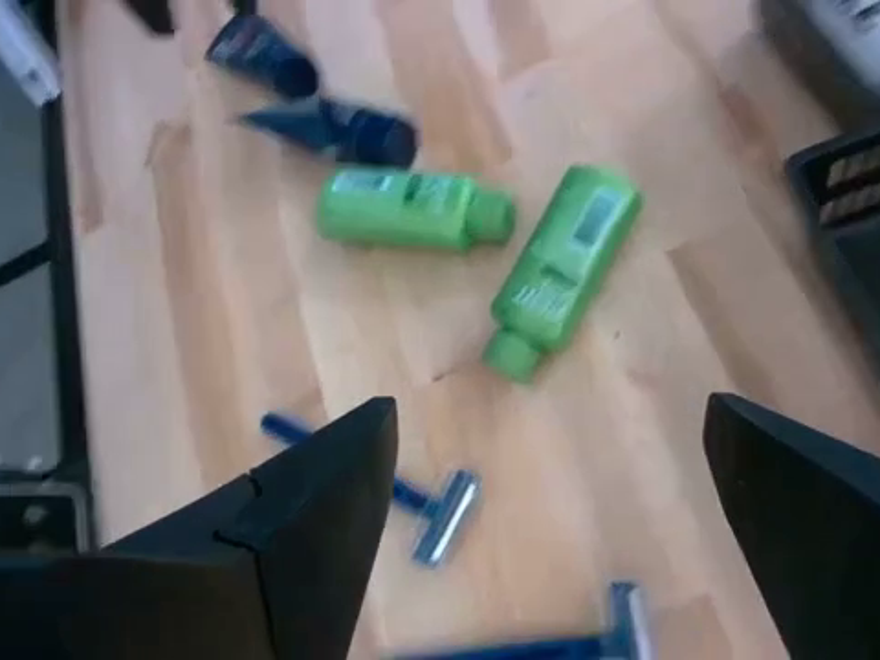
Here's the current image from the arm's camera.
how much distance between gripper fingers and the green bottle located at (x=558, y=274)
Answer: 148 millimetres.
